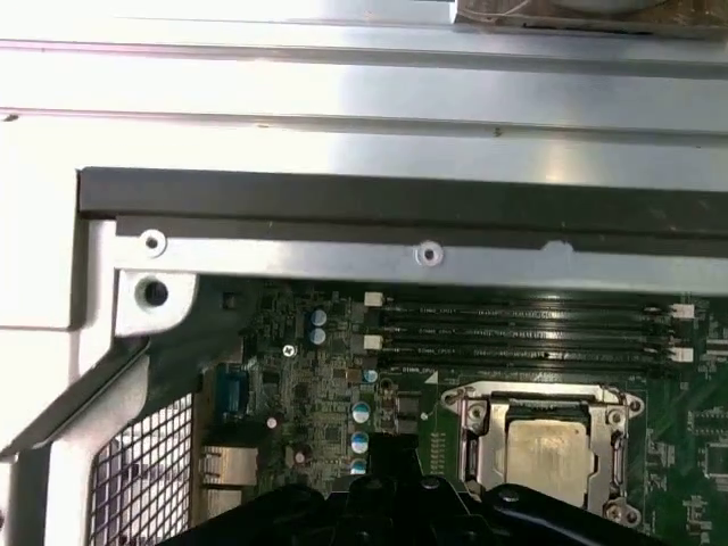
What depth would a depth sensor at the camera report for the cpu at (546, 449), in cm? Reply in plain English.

Estimated at 21.8 cm.

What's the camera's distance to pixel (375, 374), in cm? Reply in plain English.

About 21.9 cm.

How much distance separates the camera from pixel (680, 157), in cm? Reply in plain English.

Close to 25.3 cm.

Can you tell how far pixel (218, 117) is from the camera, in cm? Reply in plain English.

Looks like 25.5 cm.

